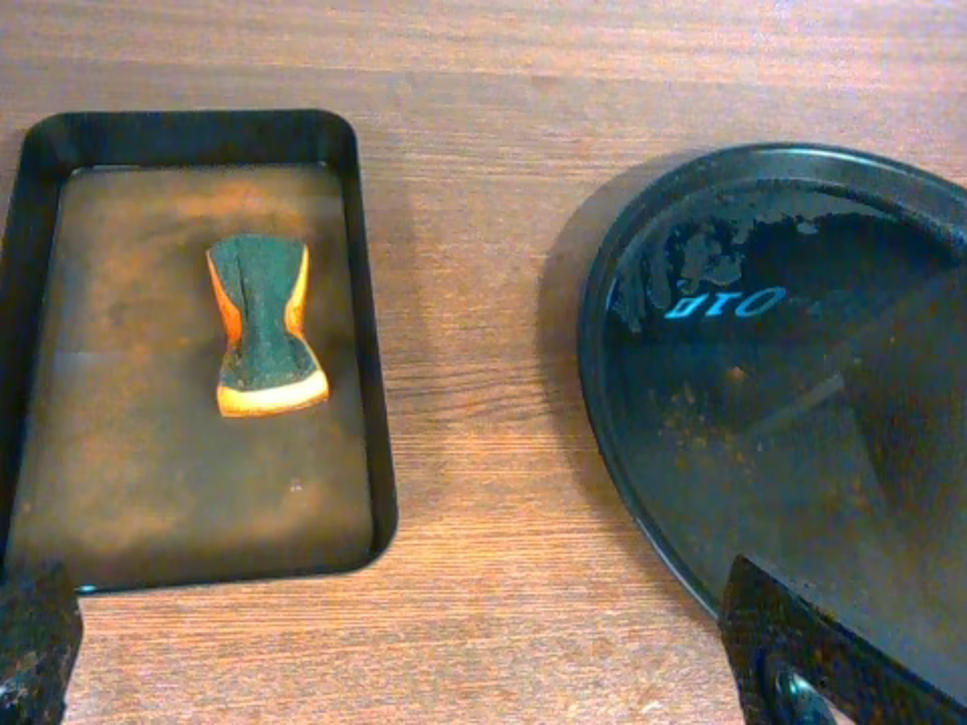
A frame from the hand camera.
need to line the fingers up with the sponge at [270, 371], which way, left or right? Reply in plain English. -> Aligning the TCP with the sponge at [270, 371] requires a shift to the left.
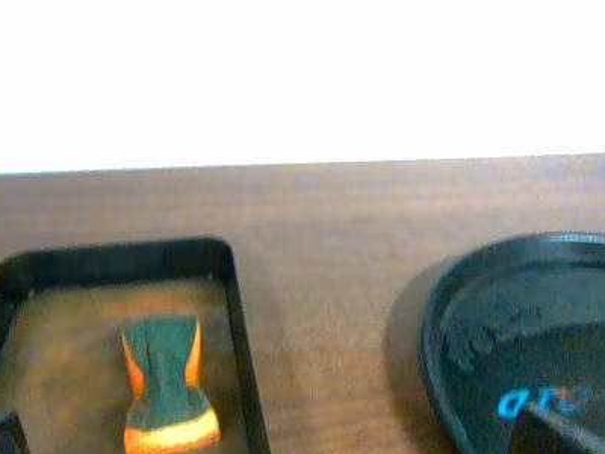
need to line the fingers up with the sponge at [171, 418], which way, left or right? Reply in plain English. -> Aligning the TCP with the sponge at [171, 418] requires a shift to the left.
